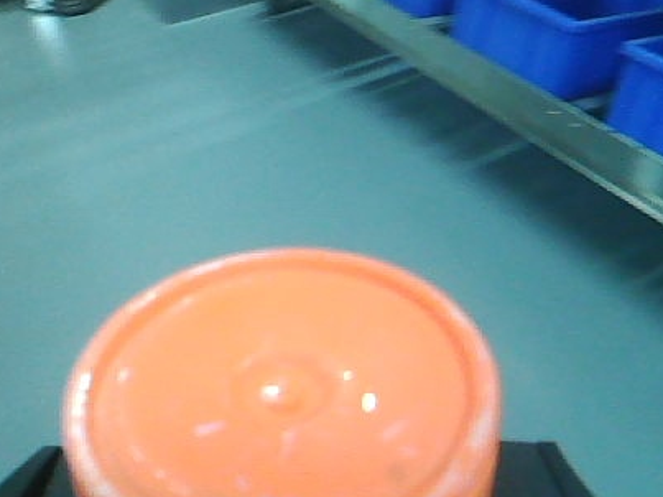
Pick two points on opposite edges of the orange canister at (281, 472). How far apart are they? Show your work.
Real span: about 4.8 cm
Endpoints: (71, 472), (496, 472)
Span in the image = 496 - 71 = 425 px
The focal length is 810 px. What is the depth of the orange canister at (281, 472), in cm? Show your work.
Depth = focal length * real span / span in the image = 810 * 4.8 / 425 = 9.1 cm
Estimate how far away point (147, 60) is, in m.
2.475
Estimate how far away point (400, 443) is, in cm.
9.1
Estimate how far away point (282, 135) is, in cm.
215.2
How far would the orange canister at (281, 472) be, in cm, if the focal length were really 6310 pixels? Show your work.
Depth = focal length * real span / span in the image = 6310 * 4.8 / 425 = 71.3 cm
